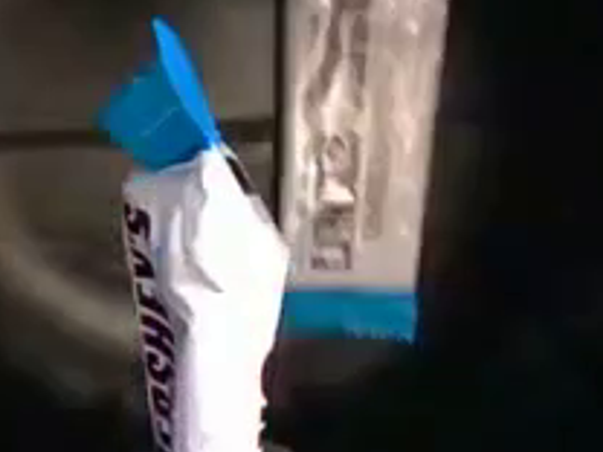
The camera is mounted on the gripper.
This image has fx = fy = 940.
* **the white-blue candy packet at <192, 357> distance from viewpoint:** 0.08 metres
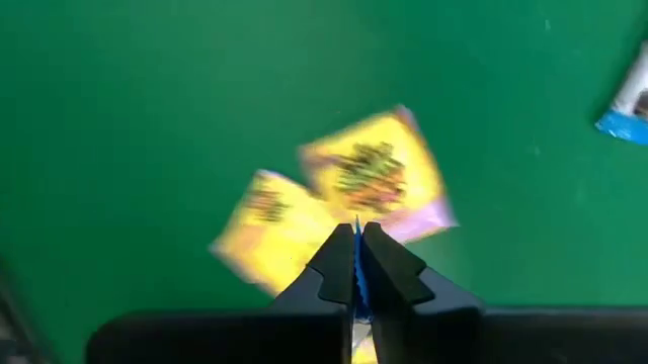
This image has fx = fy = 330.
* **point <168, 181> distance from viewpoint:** 0.22 metres
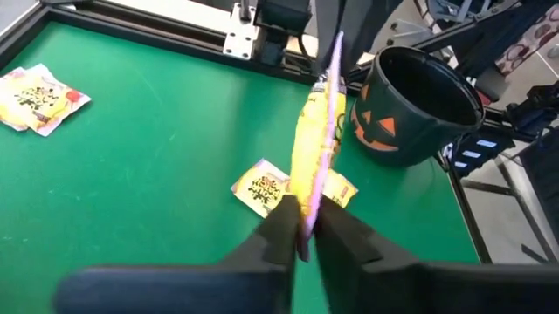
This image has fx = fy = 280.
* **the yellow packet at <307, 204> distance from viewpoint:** 0.10 metres
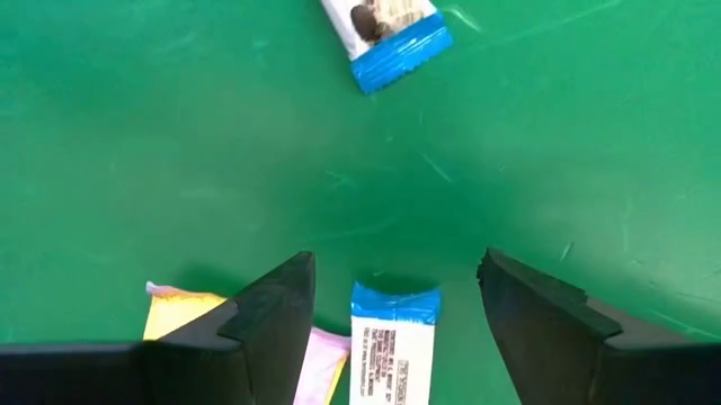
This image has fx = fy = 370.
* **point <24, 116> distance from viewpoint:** 0.14 metres
